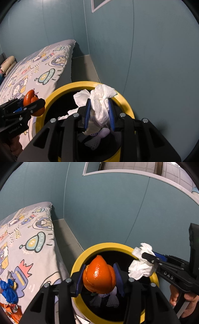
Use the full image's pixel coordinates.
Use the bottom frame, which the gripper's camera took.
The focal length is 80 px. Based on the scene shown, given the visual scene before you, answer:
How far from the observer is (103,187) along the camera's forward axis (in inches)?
15.28

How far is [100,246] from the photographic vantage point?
24.8 cm

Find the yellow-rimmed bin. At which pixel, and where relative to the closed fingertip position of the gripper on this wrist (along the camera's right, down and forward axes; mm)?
(87, 254), offset (-35, -14, 83)

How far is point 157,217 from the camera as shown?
0.223m

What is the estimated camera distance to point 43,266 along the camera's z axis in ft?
0.691

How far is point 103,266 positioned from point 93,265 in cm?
1.4

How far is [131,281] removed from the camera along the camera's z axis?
69 millimetres

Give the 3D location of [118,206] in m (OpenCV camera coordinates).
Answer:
(0.102, -0.218, 0.365)

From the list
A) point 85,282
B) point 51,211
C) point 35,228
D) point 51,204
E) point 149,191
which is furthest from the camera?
point 51,211

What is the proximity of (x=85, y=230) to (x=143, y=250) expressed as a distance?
67.9 cm

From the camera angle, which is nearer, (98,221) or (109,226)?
(109,226)

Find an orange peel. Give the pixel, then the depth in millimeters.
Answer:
[99,277], 83 millimeters

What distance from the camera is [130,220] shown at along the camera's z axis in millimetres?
337

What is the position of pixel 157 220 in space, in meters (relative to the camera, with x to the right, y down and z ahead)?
(0.234, -0.107, 0.227)

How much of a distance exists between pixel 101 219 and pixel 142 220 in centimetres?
29.7

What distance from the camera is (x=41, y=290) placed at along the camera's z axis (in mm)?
51

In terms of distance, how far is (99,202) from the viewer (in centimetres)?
47.5

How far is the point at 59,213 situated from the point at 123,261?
5.245ft

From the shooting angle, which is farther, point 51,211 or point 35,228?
point 51,211
